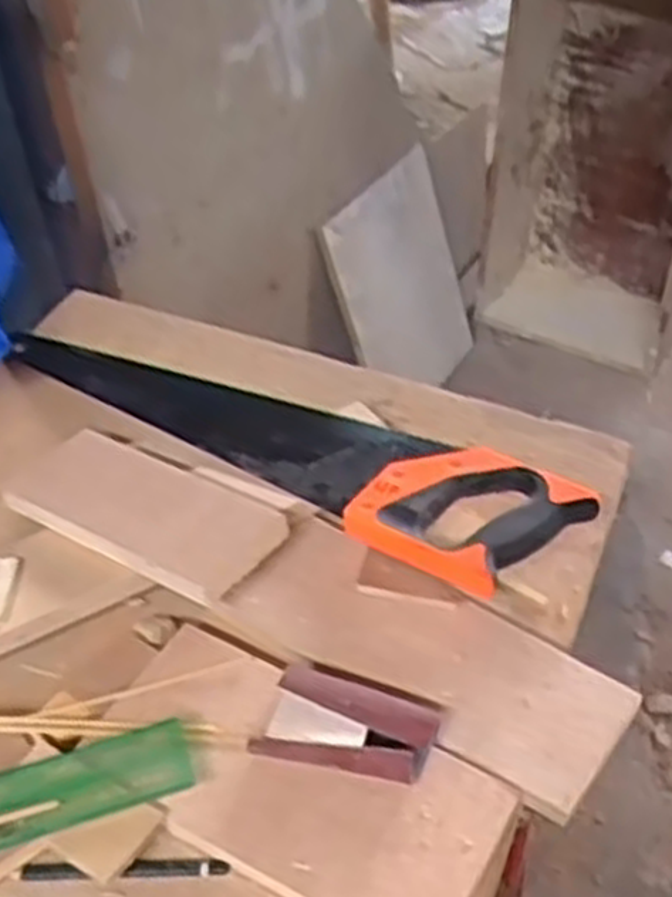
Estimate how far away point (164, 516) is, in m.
0.742
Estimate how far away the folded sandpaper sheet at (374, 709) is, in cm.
64.8
